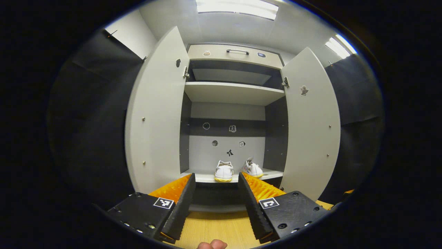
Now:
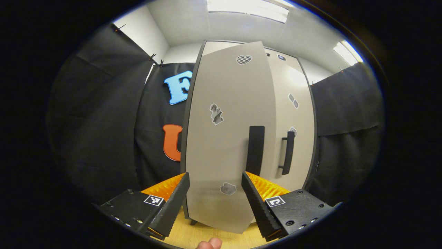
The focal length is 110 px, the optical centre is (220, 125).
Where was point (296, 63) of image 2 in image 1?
[277, 59]
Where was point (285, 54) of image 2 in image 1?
[265, 50]
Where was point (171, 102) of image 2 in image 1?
hidden
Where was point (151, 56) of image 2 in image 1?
[143, 59]
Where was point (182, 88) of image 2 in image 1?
hidden
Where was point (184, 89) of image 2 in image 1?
hidden
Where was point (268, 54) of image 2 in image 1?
[247, 53]
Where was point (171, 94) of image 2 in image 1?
hidden
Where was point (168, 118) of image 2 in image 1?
hidden
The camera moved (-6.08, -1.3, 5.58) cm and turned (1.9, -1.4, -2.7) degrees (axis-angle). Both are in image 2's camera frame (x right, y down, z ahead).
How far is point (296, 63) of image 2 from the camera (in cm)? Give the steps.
Match in image 1: (277, 59)
Lens distortion: too large to triangulate
Estimated depth ≈ 39.6 cm
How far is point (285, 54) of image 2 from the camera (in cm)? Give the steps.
Match in image 1: (265, 50)
Lens distortion: too large to triangulate
Estimated depth ≈ 40.9 cm
